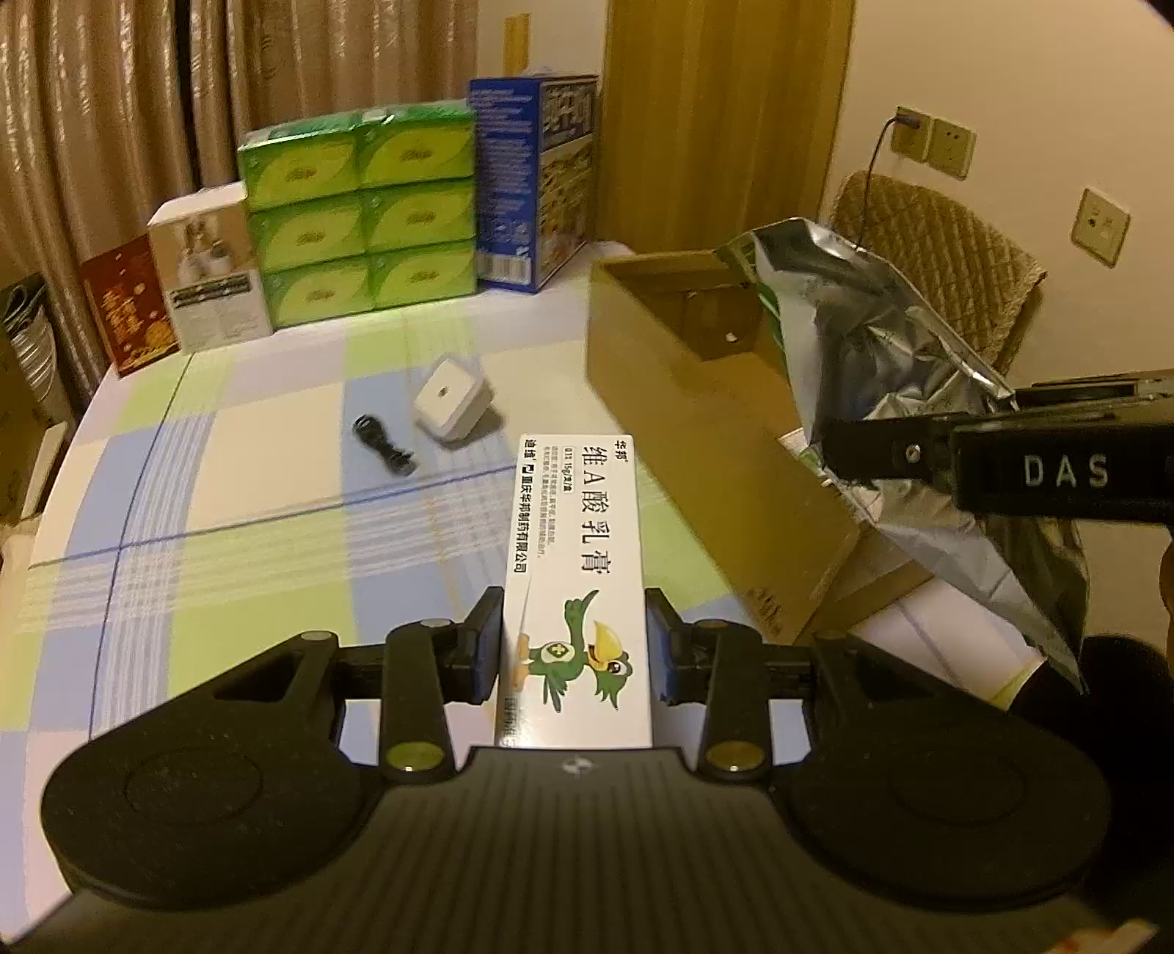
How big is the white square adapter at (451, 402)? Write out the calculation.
True size ~ 7.0 cm
Edges: (430, 436), (475, 365)
Size in pixels = sqrt((475 - 430)**2 + (436 - 365)**2) = 84 px
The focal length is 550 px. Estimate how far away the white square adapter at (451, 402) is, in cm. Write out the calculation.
Depth = focal length * true size / size in pixels = 550 * 7.0 / 84 = 45.8 cm
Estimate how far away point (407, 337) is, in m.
0.588
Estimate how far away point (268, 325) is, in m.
0.576
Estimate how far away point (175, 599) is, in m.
0.318
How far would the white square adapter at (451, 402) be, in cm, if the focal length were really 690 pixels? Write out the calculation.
Depth = focal length * true size / size in pixels = 690 * 7.0 / 84 = 57.5 cm
